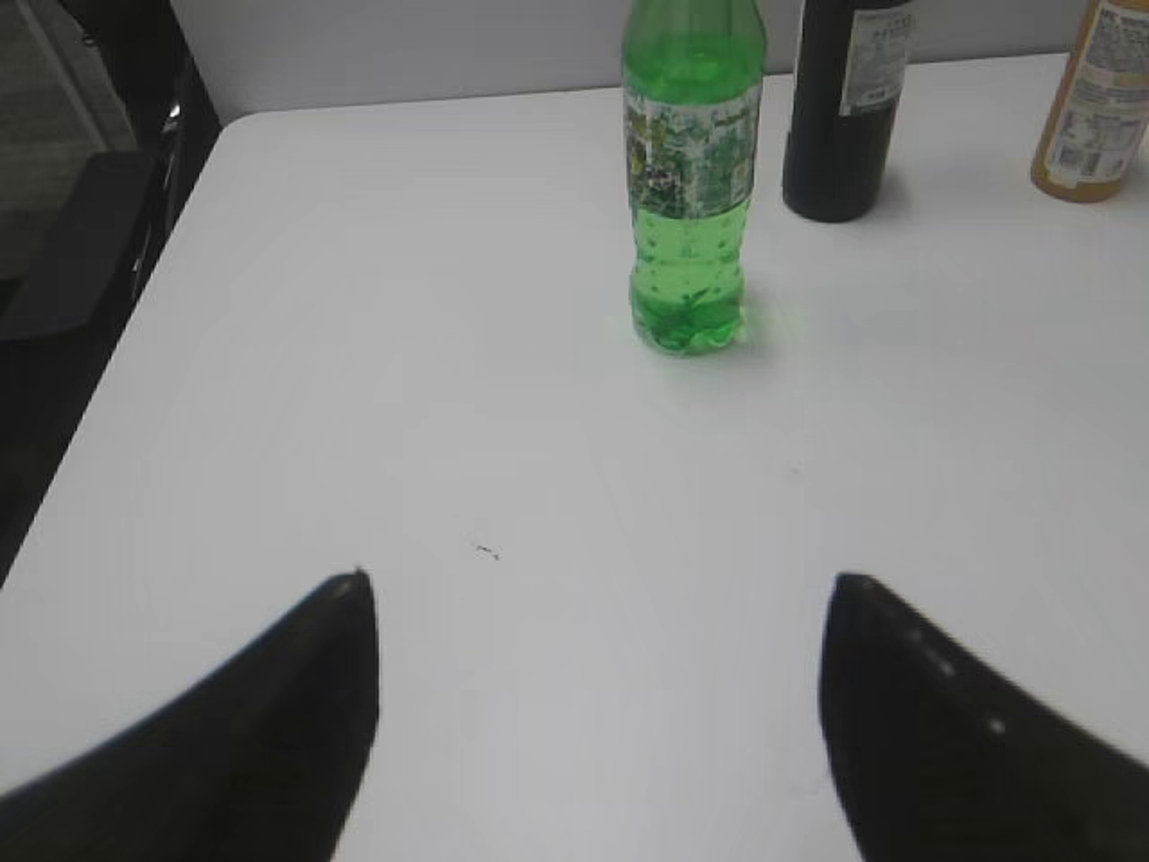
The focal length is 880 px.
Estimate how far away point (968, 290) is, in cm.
50.7
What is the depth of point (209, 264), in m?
0.556
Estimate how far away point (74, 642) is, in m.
0.384
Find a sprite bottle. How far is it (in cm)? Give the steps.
Location: (684, 198)
Edges: (627, 177), (753, 177)
Size in the image = 753 - 627 = 126 px
Real size ≈ 5.7 cm
Depth = focal length * real size / size in the image = 880 * 5.7 / 126 = 39.8 cm
